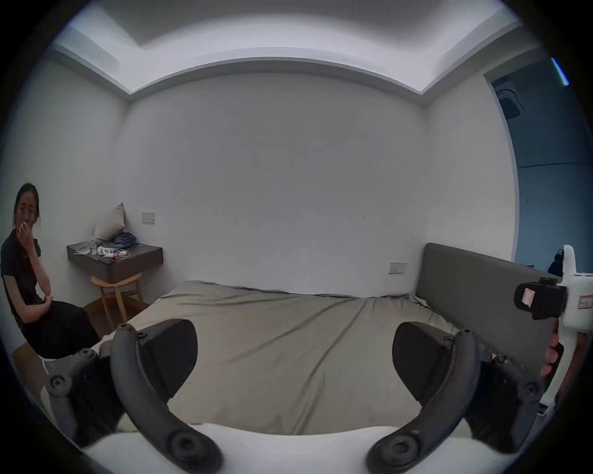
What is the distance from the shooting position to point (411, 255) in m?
1.30

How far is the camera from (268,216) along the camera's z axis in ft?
4.00

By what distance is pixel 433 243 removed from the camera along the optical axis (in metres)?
1.22

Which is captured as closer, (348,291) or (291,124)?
(291,124)

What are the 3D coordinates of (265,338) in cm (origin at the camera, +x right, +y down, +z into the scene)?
(-14.8, 48.0, 73.5)

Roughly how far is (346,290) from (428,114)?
1.92 m

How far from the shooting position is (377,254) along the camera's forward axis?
4.231 feet

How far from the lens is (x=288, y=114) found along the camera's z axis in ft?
3.70

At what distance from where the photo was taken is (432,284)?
43.38 inches

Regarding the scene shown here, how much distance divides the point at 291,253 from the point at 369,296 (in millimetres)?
748

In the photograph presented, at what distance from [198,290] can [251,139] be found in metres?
1.17

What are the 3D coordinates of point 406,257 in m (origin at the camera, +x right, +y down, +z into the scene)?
(0.935, 0.166, 1.304)

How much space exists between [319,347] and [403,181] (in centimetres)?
134.8

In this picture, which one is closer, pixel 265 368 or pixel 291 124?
pixel 265 368

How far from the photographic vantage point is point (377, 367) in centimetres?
56.1

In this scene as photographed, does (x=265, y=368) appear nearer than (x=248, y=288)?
Yes

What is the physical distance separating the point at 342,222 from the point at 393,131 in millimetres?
939

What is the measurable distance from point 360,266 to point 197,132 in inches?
66.47

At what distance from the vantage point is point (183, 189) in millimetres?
1161

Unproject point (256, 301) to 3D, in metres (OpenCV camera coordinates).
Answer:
(-0.263, 0.424, 1.090)

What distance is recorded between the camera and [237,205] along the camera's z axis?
1.20 metres
